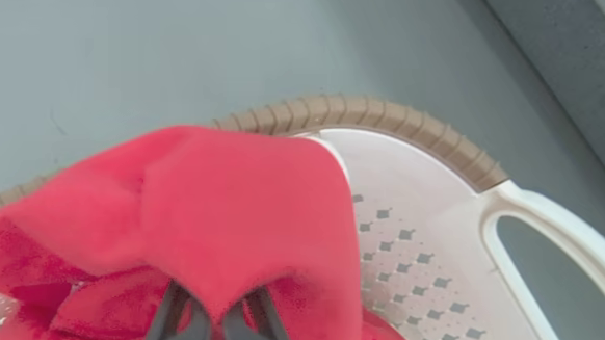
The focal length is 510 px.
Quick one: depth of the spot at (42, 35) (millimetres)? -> around 323 mm
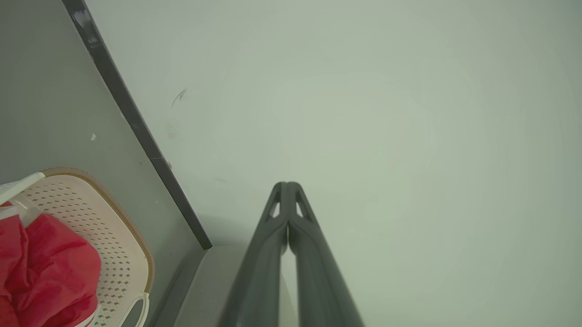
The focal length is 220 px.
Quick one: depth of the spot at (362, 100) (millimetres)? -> around 499 mm
